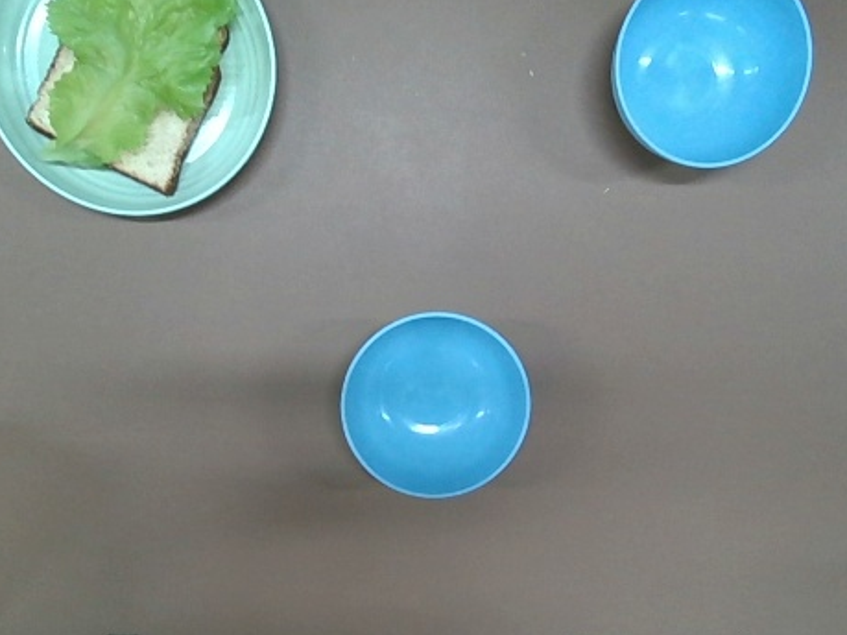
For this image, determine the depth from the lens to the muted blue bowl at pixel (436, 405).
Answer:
approx. 544 mm
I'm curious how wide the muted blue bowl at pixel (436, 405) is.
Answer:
approx. 136 mm
